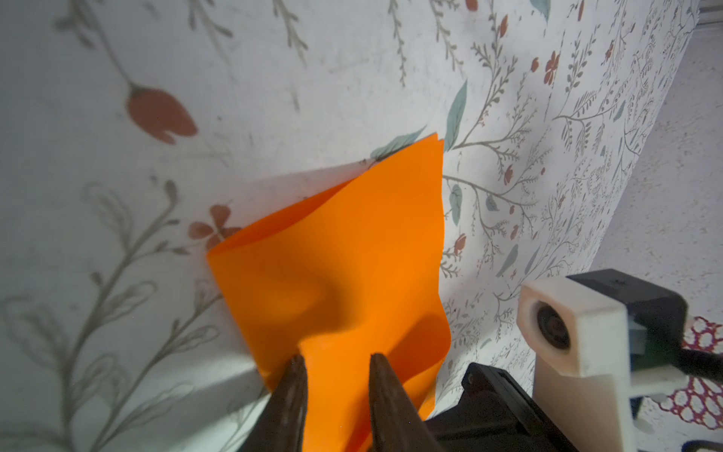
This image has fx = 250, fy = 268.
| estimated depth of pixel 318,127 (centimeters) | 7.2 |
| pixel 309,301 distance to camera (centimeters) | 8.7 |
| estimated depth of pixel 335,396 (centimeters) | 11.4 |
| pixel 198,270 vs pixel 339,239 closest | pixel 198,270 |
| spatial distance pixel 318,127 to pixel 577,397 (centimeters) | 16.1 |
